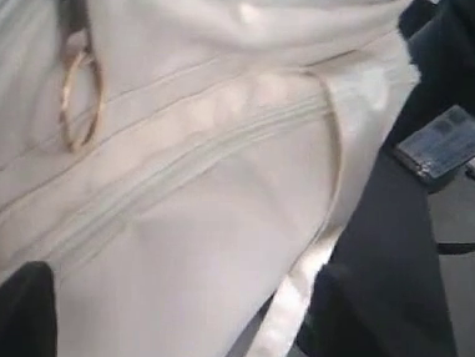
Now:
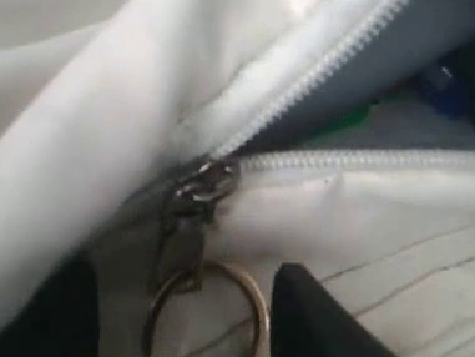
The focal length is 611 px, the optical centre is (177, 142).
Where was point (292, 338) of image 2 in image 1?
on the gripper
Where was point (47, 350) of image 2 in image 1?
on the gripper
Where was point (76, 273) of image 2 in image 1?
on the gripper
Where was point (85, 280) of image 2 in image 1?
on the gripper
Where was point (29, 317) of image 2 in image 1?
on the gripper
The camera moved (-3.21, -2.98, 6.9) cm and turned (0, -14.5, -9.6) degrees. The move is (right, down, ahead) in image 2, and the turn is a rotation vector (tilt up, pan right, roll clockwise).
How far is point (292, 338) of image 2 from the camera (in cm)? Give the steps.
Match in image 1: it moves with the camera, so can't triangulate
Depth ≈ 10.1 cm
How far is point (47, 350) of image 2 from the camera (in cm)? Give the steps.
Match in image 1: it moves with the camera, so can't triangulate
Depth ≈ 8.5 cm
